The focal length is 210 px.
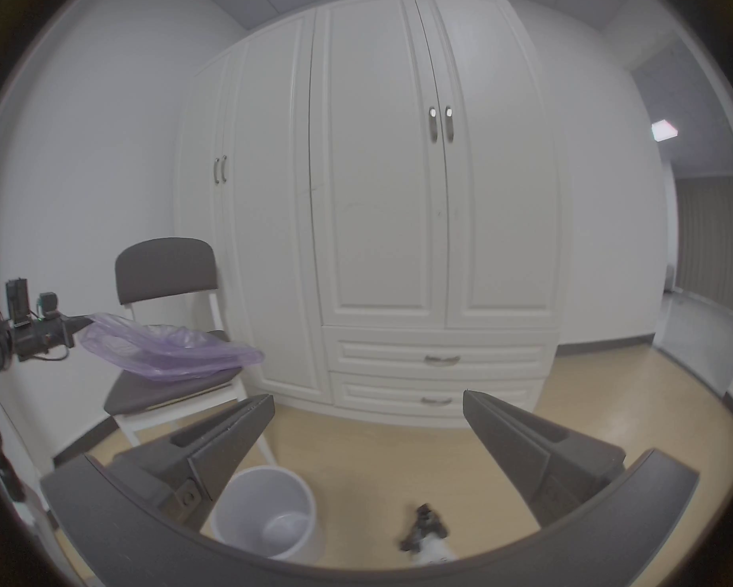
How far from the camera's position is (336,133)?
522 millimetres

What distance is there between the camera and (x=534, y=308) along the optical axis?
20.50 inches

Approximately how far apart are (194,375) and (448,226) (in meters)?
0.74

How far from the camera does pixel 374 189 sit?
1.788 feet

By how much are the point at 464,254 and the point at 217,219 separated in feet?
2.94

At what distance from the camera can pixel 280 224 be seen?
62.9cm

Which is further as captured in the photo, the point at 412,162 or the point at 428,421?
the point at 428,421

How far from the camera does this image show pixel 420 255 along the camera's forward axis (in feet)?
1.85

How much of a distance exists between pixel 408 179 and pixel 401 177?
1.8 cm

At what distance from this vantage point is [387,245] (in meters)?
0.58

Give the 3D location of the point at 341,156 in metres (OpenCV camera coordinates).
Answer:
(-0.072, -0.403, 0.538)

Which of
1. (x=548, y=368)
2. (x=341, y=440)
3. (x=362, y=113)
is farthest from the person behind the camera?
(x=341, y=440)

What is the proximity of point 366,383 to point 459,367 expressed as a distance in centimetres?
32.7

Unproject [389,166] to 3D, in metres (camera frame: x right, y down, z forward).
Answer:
(0.064, -0.354, 0.520)

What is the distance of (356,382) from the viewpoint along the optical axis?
719mm

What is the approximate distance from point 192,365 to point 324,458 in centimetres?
53.9

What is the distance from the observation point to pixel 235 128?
574mm

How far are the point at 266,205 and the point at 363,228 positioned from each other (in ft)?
1.15

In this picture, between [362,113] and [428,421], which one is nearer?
[362,113]

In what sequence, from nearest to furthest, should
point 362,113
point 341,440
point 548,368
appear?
1. point 362,113
2. point 548,368
3. point 341,440

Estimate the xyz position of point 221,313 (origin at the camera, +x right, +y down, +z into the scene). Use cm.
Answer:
(-64.1, 8.9, 79.2)

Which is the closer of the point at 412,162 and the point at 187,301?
the point at 412,162

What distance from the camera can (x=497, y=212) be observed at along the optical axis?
488 millimetres
